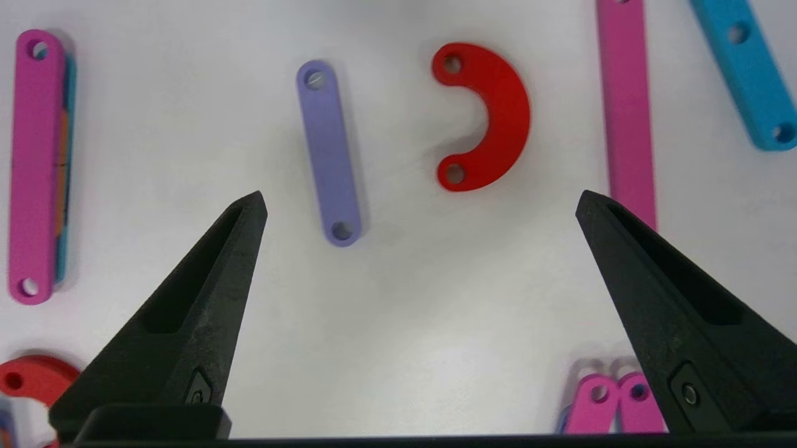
> A curtain drawn sideways across the camera's view hides the purple strip sooner than the red curve. Was it drawn from the left or right?
A) left B) right
A)
> If this shot were printed on clear film and looked at from the back, would the purple strip appear on the right or left of the red curve?
A) right B) left
A)
